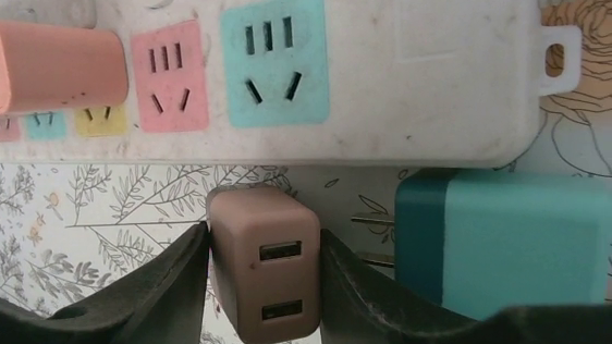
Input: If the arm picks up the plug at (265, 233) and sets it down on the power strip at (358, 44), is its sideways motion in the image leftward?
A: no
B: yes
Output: A
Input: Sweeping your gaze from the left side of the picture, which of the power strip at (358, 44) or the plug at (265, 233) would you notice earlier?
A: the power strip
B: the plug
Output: B
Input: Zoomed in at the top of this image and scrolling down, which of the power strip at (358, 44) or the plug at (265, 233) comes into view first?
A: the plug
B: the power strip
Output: B
